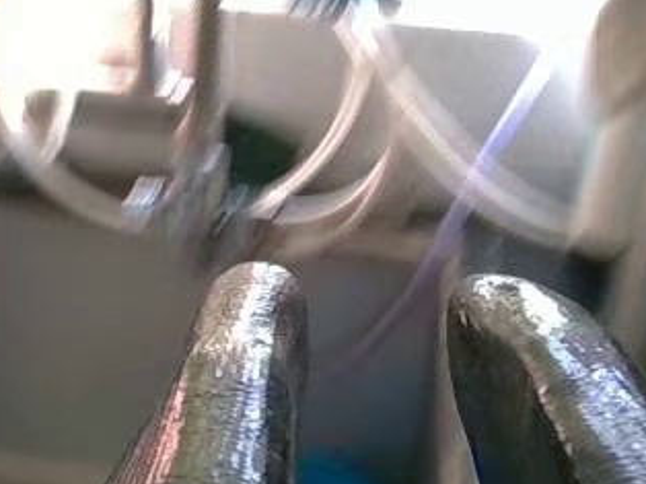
Q: From the camera, how far is point column 468, row 85 (mm)?
A: 528
Q: Less than 400 mm between the lens and point column 62, row 62? Reply YES or NO.
A: NO
Q: How far does point column 614, row 478 lie from the point of view of this shot (mm)?
A: 62
Q: What is the direct line distance between point column 527, row 433 and point column 614, row 478 (mm)?
A: 12
Q: Could you work out the distance between point column 62, row 62 and point column 468, row 85 (mm)?
A: 272
